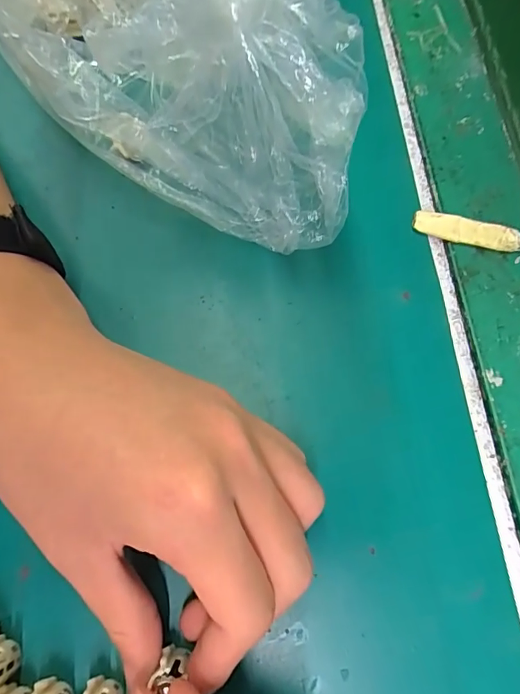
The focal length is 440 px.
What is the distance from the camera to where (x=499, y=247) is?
0.727 feet

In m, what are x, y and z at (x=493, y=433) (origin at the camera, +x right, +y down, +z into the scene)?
(0.104, 0.038, 0.199)

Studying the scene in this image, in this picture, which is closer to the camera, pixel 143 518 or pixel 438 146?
pixel 143 518

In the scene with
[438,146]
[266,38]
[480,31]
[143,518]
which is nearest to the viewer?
[143,518]

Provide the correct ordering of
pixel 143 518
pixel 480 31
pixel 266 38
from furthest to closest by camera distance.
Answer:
pixel 480 31 → pixel 266 38 → pixel 143 518

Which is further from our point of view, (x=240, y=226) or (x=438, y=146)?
(x=438, y=146)

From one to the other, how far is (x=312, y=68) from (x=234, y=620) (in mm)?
178

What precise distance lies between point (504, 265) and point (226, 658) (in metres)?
0.21

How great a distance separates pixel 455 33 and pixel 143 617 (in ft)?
1.12

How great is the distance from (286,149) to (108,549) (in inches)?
6.11

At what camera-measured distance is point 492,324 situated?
0.700 feet

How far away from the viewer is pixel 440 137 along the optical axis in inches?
9.55

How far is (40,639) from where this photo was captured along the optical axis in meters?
0.18

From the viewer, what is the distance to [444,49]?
0.860ft

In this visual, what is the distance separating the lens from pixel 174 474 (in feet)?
0.42

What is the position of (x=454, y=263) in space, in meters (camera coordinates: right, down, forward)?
(0.097, -0.042, 0.223)

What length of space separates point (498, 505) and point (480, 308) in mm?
90

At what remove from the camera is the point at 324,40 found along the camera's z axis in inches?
6.24

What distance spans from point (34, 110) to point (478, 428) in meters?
0.28

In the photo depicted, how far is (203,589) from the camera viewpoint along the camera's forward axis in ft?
0.43

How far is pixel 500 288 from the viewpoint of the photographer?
0.22 metres

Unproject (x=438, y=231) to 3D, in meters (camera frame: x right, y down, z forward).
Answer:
(0.089, -0.058, 0.223)

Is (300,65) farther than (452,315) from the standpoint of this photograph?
No
